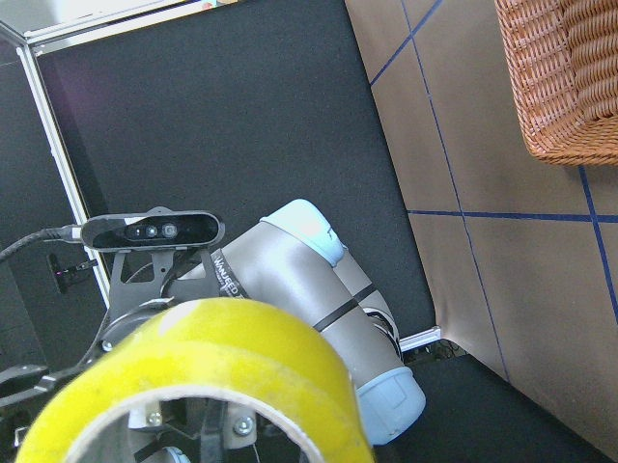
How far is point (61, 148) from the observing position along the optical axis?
4.206ft

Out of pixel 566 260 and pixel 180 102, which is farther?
pixel 180 102

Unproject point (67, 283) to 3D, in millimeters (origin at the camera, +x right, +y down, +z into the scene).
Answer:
(-697, 152, 1279)

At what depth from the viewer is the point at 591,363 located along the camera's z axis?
0.684 meters

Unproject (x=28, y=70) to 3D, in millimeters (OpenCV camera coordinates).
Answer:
(-797, -451, 1258)

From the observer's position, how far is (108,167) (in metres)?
1.346

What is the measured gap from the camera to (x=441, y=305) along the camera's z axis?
1328mm

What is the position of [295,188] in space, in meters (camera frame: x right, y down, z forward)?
(-0.044, -0.129, 1.386)

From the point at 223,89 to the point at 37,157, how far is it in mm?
574

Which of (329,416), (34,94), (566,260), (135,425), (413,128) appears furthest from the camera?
(34,94)

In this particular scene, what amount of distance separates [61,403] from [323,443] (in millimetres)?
66

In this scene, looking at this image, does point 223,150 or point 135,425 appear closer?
point 135,425

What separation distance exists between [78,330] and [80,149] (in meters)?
0.534

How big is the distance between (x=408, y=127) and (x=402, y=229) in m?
0.371

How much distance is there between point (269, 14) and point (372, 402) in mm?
1233

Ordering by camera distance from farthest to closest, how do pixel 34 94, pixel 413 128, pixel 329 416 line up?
pixel 34 94, pixel 413 128, pixel 329 416

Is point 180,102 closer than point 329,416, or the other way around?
point 329,416

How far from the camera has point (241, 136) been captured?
136.3 centimetres

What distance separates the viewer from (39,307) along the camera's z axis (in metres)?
1.285

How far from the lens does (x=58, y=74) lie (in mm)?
1309

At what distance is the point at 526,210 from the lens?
73.0 cm

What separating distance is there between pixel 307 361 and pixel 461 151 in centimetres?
85.6

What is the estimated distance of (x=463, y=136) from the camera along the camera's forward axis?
2.837ft
